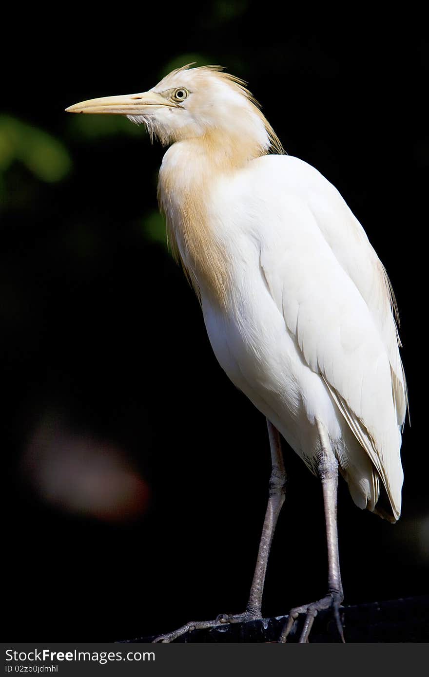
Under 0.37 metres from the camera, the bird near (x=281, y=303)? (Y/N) N
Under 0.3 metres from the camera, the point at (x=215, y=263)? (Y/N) N
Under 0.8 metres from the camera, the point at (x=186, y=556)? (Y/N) N
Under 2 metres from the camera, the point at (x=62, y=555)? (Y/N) Y
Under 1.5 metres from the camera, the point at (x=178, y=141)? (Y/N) Y
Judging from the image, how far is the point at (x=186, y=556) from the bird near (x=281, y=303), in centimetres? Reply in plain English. The estimated distance from the bird near (x=281, y=303) to the point at (x=186, y=556) is 37.4 centimetres.
